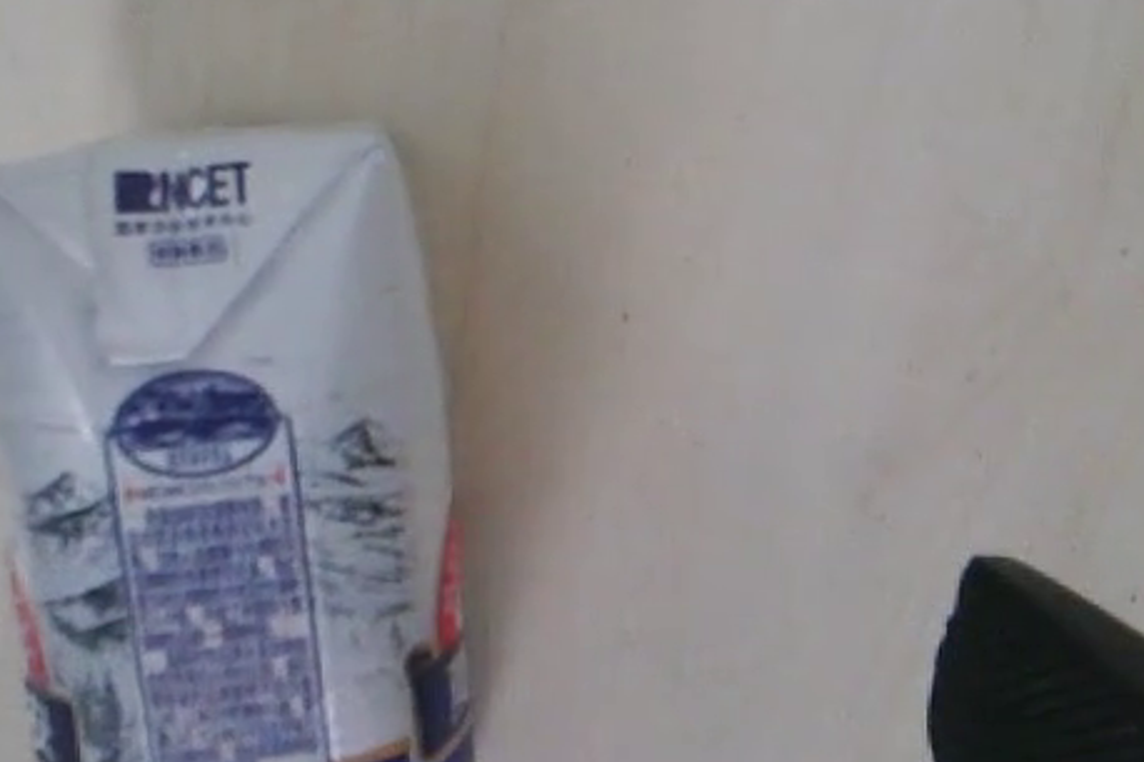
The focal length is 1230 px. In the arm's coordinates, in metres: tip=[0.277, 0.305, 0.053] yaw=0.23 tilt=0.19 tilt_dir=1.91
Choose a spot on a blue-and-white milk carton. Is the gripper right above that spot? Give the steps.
Blue-and-white milk carton: pixel (221, 618)
Going straight down, the gripper lands at: (450, 591)
Offset right in the picture ~ -0.023 m
Offset up in the picture ~ 0.000 m
Picture right, in the arm's axes = (cos(yaw), sin(yaw)) = (cos(0.23), sin(0.23)) = (0.974, 0.228)
Picture up, in the arm's axes = (-sin(yaw), cos(yaw)) = (-0.228, 0.974)
Move = offset right * picture right + offset up * picture up = -0.023 * (0.974, 0.228) + 0.000 * (-0.228, 0.974) = (-0.022, -0.005) m
New position = tip + move = (0.277, 0.305) + (-0.022, -0.005) = (0.255, 0.300) m
Length of the move = sqrt((-0.022)**2 + (-0.005)**2) = 0.023 m
Lined up (within 0.02 m)? 0.023 >= 0.02, so no
